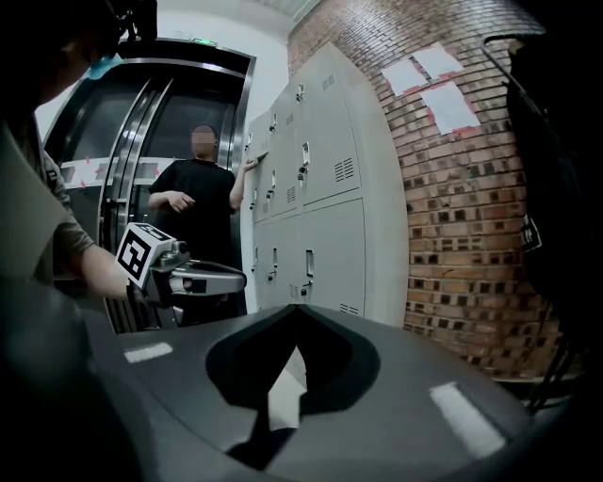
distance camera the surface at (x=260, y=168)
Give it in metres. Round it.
0.91m.
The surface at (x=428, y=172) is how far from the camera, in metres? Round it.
0.47m.
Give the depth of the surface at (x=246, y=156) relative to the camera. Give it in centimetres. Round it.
106cm.
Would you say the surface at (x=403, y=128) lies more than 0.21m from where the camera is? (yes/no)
Yes.
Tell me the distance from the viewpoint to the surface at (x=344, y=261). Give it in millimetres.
410mm.
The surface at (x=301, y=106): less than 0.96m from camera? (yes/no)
Yes.
